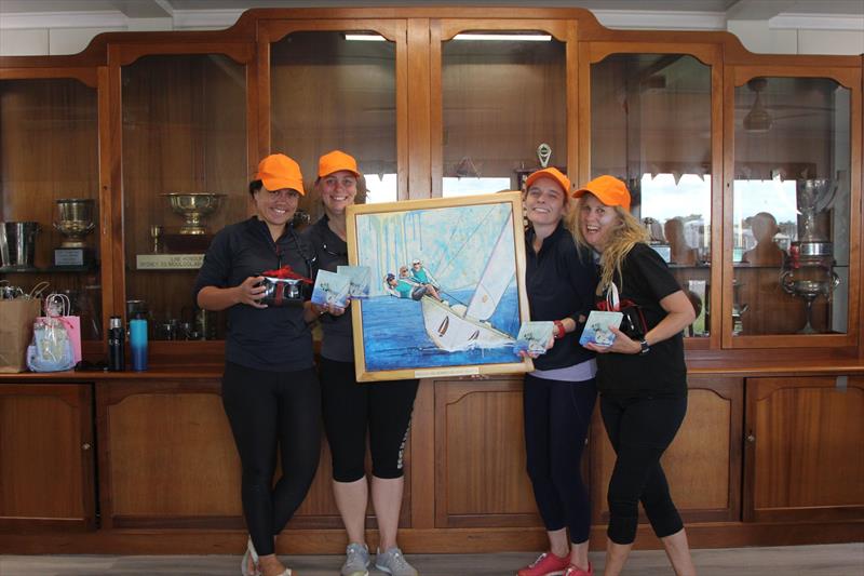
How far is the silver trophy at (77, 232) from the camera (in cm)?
336.3
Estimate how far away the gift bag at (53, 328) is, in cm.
304.9
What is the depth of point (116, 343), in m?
3.057
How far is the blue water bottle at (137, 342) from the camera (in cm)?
306.4
